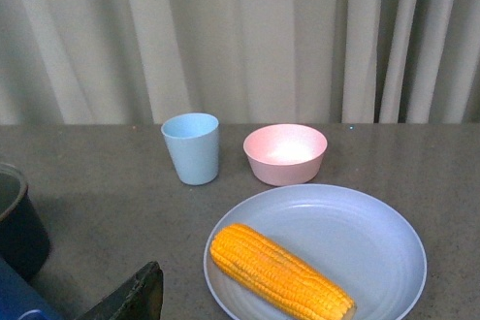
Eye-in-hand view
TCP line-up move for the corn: left 0.020m and down 0.183m
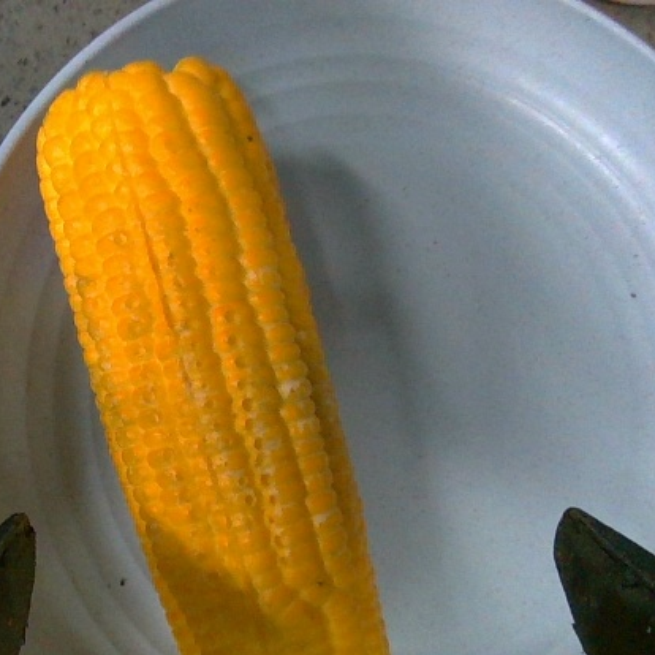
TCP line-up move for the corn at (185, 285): left 0.018m and up 0.027m
